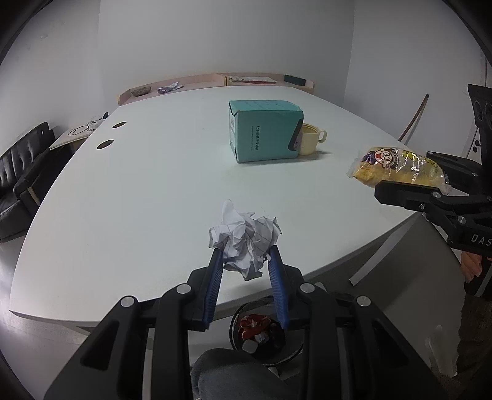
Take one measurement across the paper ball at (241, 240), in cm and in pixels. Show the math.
Actual size ≈ 3.8 cm
Edges: (212, 226), (267, 252)
Apparent size = √((267 - 212)² + (252 - 226)²) = 61 px
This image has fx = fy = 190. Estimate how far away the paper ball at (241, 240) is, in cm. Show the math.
Distance = focal length × actual size / apparent size = 190 × 3.8 / 61 = 11.8 cm
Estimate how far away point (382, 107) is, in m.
1.46
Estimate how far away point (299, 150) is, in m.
0.35
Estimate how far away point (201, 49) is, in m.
1.18
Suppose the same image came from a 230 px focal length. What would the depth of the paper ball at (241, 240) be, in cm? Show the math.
Distance = focal length × actual size / apparent size = 230 × 3.8 / 61 = 14.3 cm
